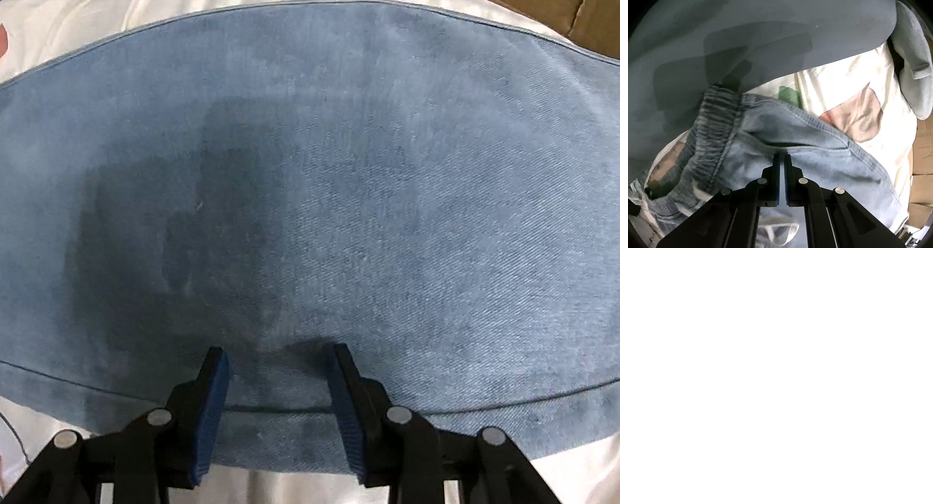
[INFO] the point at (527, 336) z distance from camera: 10.8 centimeters
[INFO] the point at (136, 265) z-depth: 12.5 centimeters
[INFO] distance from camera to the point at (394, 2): 13.7 centimeters
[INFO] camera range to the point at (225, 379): 10.0 centimeters
